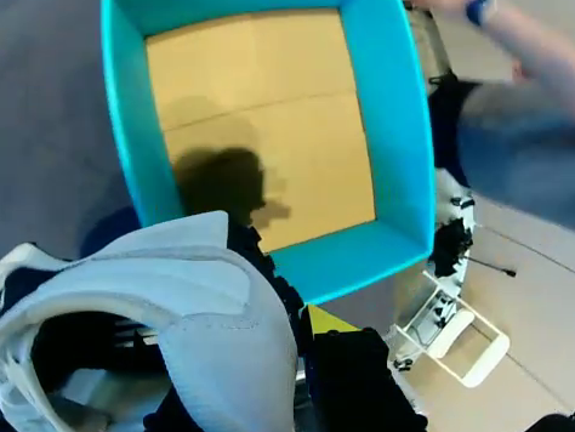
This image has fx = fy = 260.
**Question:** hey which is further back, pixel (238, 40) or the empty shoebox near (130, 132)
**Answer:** pixel (238, 40)

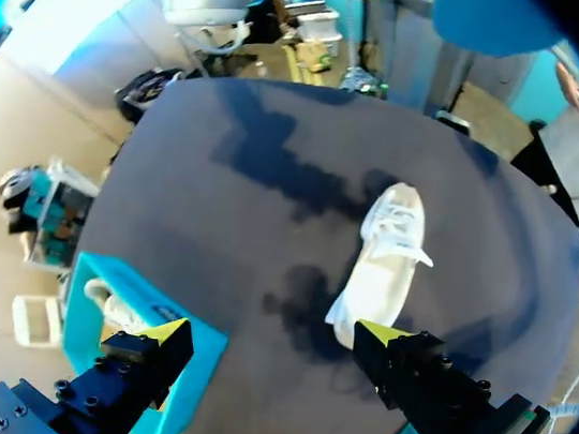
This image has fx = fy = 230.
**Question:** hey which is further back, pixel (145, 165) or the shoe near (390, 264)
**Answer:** pixel (145, 165)

